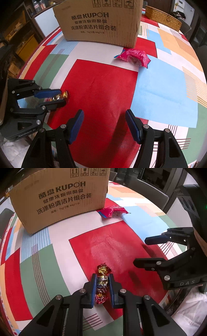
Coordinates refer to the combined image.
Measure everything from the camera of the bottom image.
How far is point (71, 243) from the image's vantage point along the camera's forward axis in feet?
0.49

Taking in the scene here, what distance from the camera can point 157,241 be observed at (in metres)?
0.14

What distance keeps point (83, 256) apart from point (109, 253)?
0.160 feet

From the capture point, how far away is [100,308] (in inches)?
4.17

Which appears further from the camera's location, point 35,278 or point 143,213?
point 143,213

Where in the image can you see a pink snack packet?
(113, 210)

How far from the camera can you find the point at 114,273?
13.4 centimetres

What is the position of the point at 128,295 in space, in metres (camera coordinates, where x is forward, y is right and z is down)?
(0.071, 0.026, 0.040)

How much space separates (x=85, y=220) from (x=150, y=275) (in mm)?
196

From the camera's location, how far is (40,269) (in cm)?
11.9

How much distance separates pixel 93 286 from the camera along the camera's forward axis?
0.09 meters

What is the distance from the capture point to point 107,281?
0.11m

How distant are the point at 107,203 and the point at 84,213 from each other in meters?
0.10

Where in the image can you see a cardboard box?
(58, 198)

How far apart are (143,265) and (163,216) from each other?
14.89 inches

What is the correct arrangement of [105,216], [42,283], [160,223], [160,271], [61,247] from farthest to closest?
[160,223]
[105,216]
[61,247]
[42,283]
[160,271]

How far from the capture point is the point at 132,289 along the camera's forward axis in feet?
0.41

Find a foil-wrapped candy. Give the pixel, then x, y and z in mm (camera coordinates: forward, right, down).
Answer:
[102,281], at (111, 0, 37)

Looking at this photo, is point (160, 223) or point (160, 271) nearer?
point (160, 271)

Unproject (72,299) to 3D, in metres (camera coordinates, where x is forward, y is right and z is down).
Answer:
(0.064, -0.029, 0.042)
